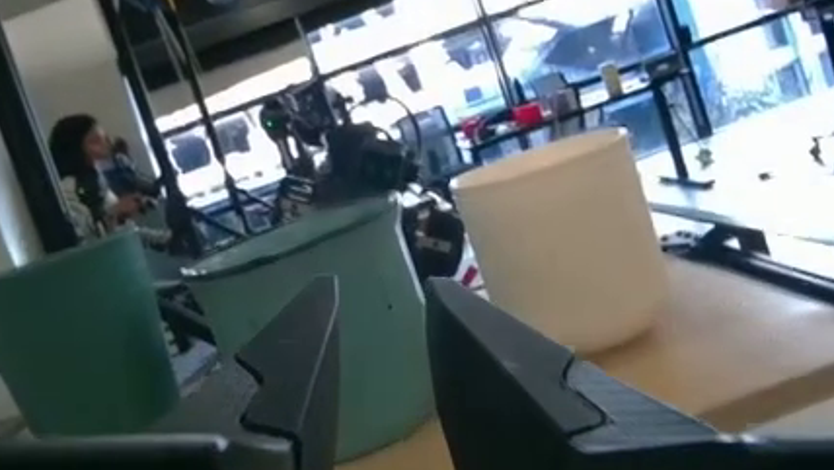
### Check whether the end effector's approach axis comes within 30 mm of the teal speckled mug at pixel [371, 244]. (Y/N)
N

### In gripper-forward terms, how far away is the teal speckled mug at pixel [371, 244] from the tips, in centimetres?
About 14.2 cm.

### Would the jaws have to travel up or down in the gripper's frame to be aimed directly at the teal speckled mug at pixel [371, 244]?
Down.

